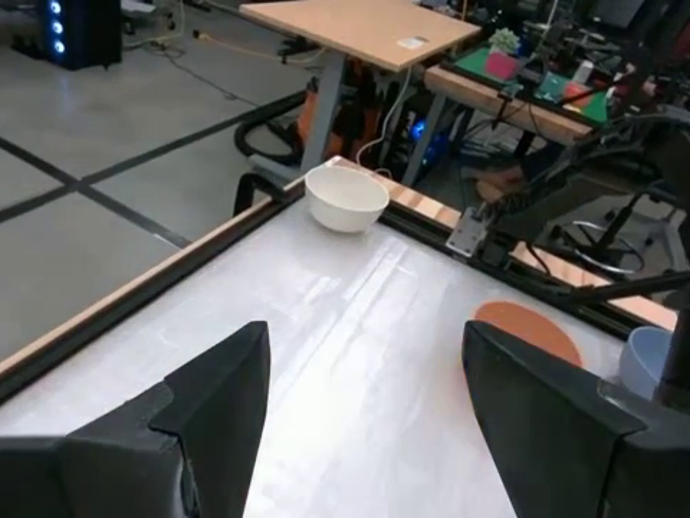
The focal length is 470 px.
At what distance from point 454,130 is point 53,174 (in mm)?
2401

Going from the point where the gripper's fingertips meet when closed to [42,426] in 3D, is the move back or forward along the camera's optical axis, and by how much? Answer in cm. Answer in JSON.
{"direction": "forward", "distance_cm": 32.4}

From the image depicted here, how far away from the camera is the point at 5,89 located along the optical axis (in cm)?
270.3

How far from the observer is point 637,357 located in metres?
0.646

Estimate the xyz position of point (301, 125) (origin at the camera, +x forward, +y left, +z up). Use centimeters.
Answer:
(302.1, 28.9, 86.3)

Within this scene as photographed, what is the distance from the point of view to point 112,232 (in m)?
1.946

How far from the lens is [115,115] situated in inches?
111.41

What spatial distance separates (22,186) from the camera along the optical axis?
2016mm

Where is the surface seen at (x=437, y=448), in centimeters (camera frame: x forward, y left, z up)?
(54.6, -10.8, -22.1)

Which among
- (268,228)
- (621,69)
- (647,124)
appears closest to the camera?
(647,124)

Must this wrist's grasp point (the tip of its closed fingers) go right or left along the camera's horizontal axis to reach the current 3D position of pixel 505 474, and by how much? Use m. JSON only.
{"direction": "right", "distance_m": 0.025}

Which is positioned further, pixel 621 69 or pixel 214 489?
pixel 621 69

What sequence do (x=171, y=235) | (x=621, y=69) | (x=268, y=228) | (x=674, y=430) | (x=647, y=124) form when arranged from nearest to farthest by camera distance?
(x=674, y=430)
(x=647, y=124)
(x=268, y=228)
(x=171, y=235)
(x=621, y=69)

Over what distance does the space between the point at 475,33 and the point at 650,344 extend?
9.656ft

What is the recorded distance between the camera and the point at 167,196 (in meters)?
2.285

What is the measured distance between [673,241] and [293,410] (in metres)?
3.691

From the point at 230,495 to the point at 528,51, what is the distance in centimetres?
307.4

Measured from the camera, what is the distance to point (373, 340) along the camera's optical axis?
66.3cm

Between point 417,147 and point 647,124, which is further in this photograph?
point 417,147

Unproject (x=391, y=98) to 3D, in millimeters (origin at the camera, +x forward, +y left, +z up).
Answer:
(2966, -291, 1013)

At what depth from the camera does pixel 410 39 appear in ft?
8.543

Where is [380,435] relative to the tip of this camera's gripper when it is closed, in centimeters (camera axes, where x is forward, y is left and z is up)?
(42.8, -3.5, -18.4)

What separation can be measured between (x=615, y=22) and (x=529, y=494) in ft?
11.969

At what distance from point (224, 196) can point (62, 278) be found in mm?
965

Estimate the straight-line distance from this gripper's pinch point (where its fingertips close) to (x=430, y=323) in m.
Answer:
0.635

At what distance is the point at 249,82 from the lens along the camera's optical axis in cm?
397.3

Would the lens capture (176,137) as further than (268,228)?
Yes
